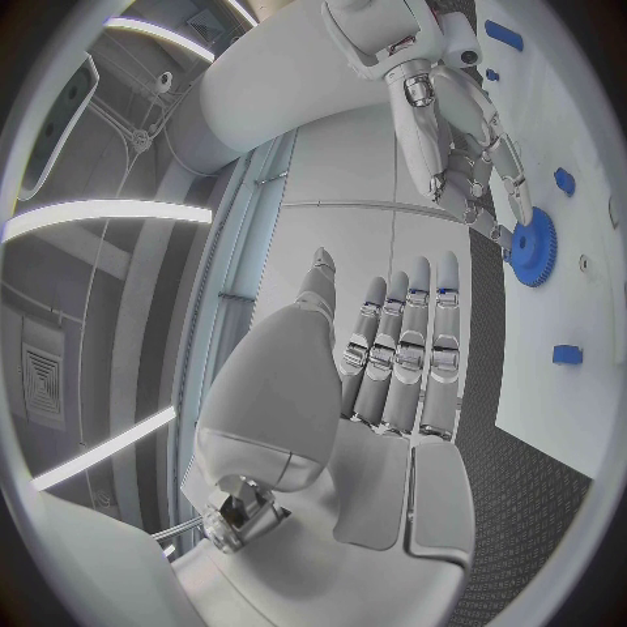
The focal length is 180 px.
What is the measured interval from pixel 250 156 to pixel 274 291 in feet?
4.960

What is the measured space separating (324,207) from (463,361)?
1.025 m

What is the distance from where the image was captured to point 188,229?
1591 millimetres

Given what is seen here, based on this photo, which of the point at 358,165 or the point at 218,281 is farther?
the point at 218,281

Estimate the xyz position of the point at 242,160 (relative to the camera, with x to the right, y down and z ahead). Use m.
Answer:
(-0.802, -1.350, 1.541)

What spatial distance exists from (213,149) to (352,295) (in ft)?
5.553

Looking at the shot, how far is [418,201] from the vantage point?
826 mm

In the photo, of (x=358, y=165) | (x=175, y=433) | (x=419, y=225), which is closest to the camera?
(x=419, y=225)

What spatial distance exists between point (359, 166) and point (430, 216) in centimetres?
52.1

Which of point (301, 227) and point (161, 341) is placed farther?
point (161, 341)

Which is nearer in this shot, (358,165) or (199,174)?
(358,165)

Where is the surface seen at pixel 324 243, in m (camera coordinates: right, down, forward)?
(0.047, -0.335, 0.996)

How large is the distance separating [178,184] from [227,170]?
0.618 m

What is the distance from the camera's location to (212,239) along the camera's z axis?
1532 mm

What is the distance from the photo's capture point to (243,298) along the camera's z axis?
168.8 centimetres

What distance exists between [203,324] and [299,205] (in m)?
1.383

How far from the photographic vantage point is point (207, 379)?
1733 mm

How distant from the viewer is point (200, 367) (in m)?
1.671

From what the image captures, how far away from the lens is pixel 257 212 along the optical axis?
176.6 cm

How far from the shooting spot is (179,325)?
1441 mm

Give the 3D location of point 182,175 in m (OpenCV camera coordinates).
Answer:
(-1.538, -1.285, 1.441)

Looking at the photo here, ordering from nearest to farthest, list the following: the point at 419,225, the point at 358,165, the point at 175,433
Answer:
the point at 419,225
the point at 358,165
the point at 175,433

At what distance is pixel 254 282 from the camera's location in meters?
1.603
